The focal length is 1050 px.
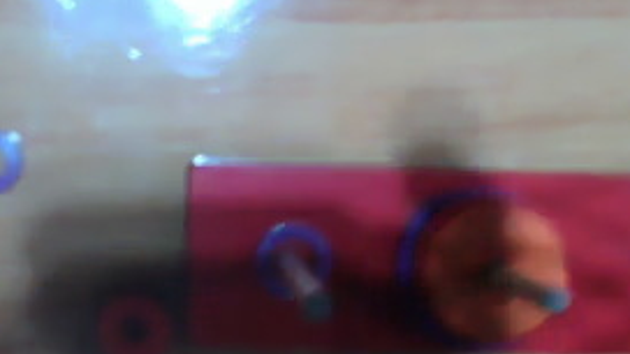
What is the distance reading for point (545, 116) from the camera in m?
0.352

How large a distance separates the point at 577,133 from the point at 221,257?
0.122m

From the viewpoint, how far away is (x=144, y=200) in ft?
1.089

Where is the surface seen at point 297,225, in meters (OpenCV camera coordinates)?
(-0.005, 0.015, 0.334)

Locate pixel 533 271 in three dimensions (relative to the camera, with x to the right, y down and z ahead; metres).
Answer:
(0.062, 0.028, 0.314)

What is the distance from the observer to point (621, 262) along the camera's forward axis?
35.3 cm

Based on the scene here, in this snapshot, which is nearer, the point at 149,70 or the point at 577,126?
the point at 149,70

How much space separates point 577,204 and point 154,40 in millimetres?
145

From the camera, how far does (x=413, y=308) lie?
337mm

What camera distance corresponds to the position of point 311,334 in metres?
0.339

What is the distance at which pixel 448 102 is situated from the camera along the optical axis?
0.346 meters

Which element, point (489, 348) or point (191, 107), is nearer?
point (191, 107)

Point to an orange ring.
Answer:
(480,269)

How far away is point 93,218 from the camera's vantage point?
0.329m

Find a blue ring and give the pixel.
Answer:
[297, 257]

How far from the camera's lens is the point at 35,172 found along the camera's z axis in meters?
0.325

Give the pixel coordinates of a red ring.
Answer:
(135, 332)

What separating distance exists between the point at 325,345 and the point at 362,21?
4.10 inches
